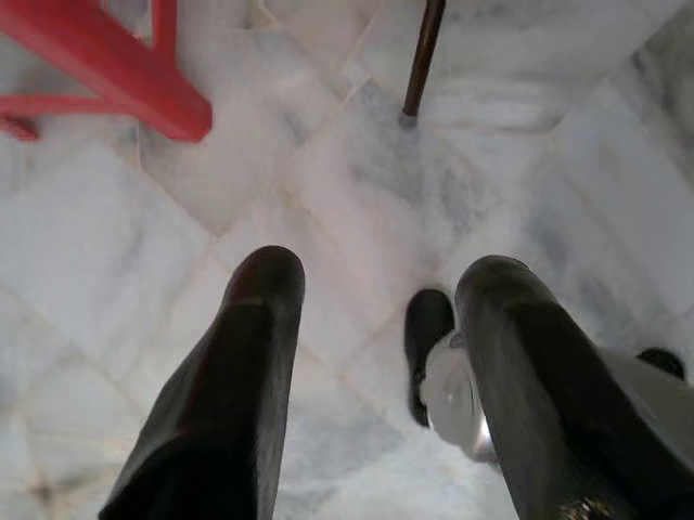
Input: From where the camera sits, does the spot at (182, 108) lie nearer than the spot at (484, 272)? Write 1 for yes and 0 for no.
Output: 0
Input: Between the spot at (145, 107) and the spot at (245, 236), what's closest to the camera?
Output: the spot at (145, 107)
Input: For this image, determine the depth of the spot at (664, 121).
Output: 23.9 in
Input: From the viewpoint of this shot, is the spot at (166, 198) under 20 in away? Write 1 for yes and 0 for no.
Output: 0
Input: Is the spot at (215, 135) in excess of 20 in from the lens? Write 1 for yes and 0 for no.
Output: 1
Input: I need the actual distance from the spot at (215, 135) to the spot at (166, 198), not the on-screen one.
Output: 4.8 in
